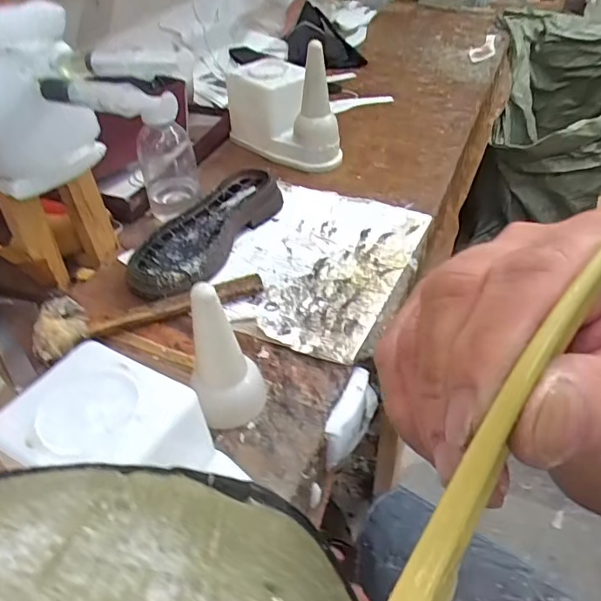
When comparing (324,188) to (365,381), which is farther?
(324,188)

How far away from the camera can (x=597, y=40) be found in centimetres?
120.0

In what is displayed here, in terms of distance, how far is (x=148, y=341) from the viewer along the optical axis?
1.813ft

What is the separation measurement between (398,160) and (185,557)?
0.754 metres

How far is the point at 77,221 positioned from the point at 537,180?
3.616ft

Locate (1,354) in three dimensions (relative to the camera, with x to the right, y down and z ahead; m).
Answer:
(-0.314, 0.056, 0.546)

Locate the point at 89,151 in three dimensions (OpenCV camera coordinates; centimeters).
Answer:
(-21.9, -15.4, 53.9)

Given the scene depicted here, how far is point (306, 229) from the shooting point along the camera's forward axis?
2.254 feet

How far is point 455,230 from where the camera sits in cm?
82.7

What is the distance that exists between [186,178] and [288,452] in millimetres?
418

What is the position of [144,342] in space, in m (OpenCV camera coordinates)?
(-0.165, 0.045, 0.550)

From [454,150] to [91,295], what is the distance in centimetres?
58.7

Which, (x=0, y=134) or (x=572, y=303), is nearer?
(x=572, y=303)

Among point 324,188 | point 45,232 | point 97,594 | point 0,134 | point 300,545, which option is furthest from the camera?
point 324,188

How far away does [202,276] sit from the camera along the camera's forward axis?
0.598 m

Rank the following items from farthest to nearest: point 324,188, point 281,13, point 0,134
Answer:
point 281,13 → point 324,188 → point 0,134

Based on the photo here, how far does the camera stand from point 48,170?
50.6cm

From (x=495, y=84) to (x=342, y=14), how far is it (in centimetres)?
71.3

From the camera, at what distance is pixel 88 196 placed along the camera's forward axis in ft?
1.929

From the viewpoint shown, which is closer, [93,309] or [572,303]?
[572,303]

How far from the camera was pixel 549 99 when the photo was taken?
1.331 meters

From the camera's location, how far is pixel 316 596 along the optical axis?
0.117 m

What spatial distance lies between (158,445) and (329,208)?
45.5cm
